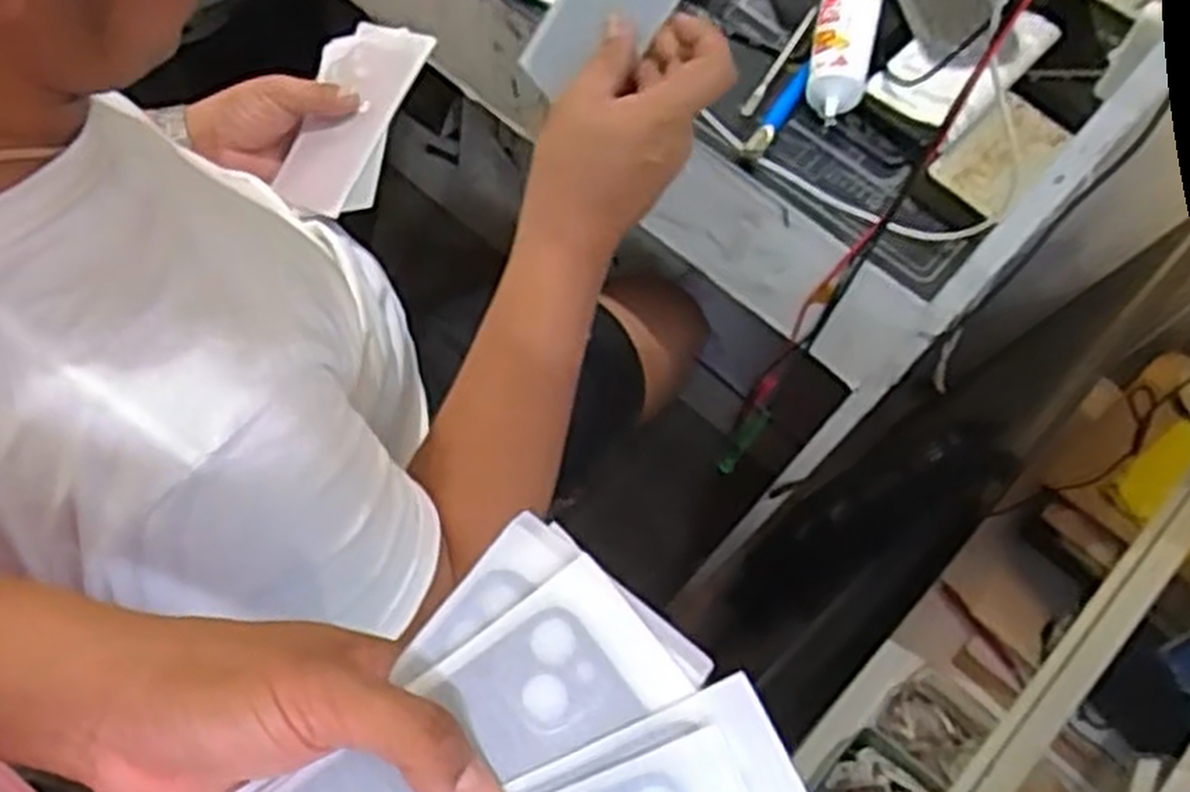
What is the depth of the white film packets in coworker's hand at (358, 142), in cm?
80.8
